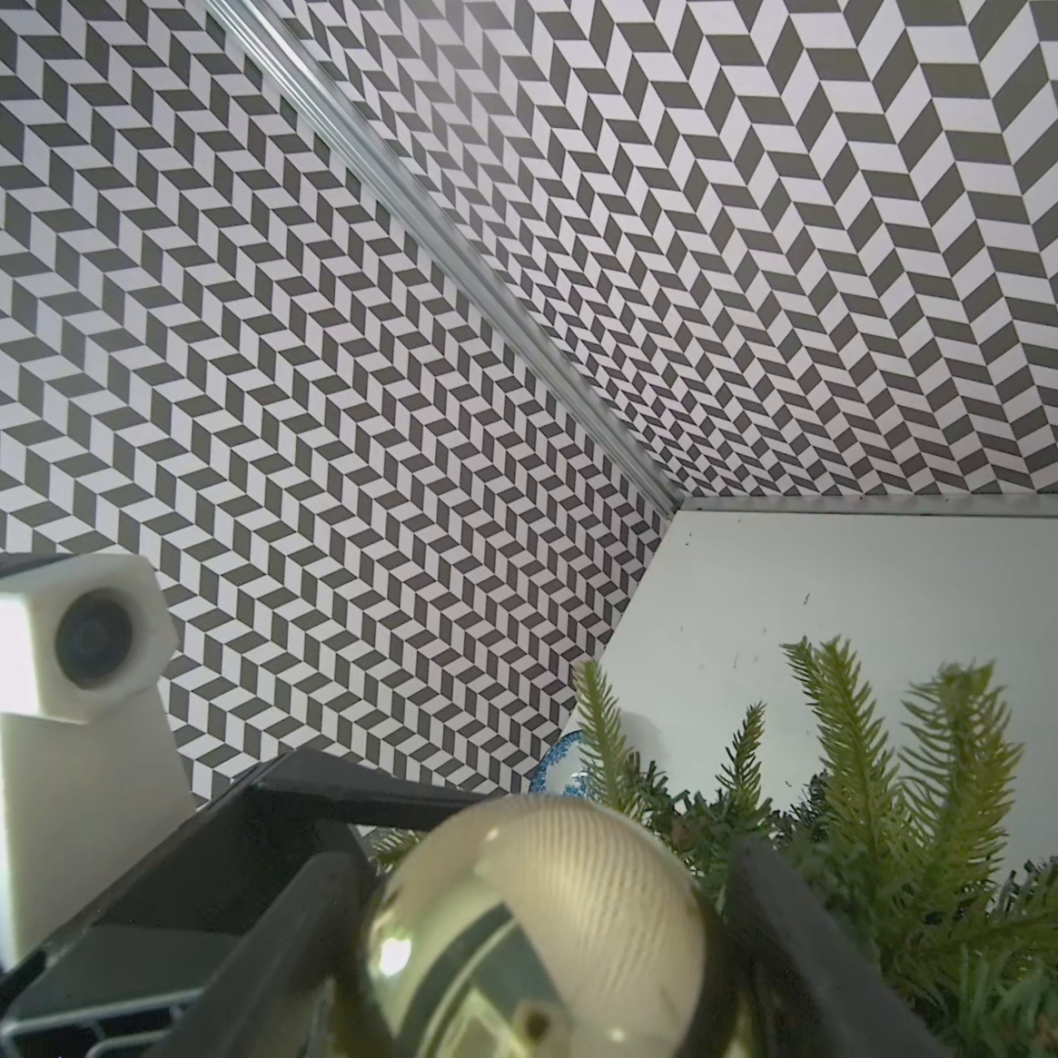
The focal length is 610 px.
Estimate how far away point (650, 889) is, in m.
0.07
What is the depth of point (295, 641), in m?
0.64
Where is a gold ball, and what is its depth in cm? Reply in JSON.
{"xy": [541, 942], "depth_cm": 6.8}
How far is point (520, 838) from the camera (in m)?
0.08
